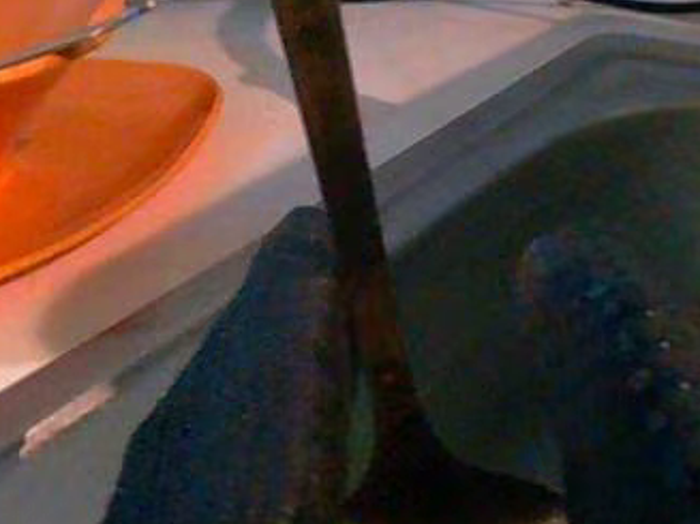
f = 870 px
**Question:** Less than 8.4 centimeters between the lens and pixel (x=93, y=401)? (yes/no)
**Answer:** No

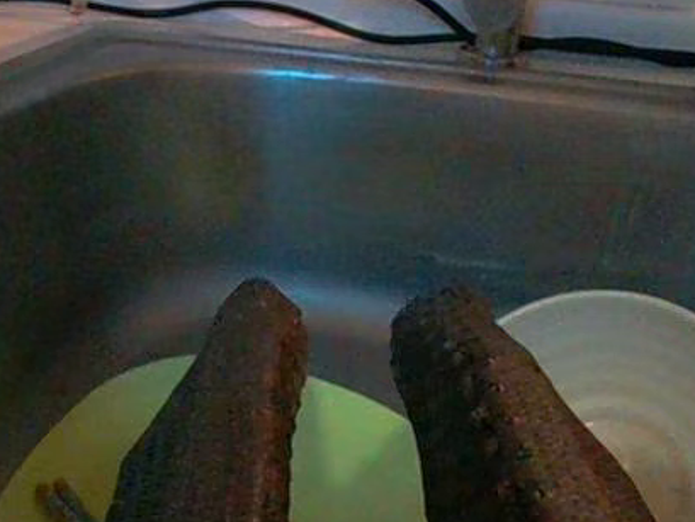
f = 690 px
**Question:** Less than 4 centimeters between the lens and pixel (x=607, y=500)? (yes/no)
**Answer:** No

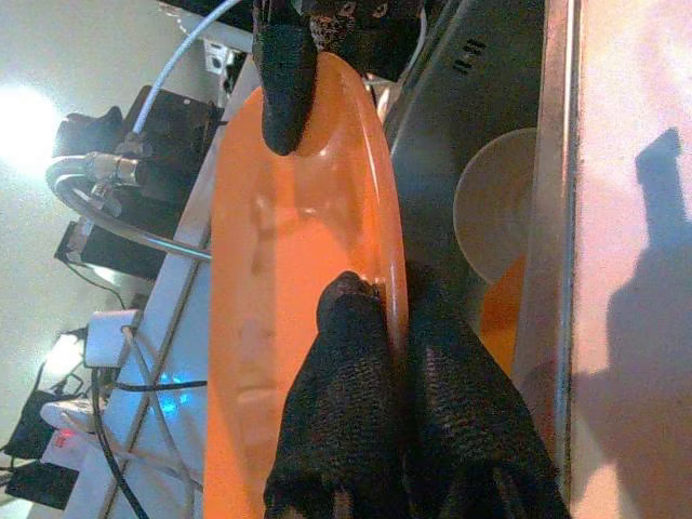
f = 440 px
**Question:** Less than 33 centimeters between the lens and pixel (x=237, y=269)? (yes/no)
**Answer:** Yes

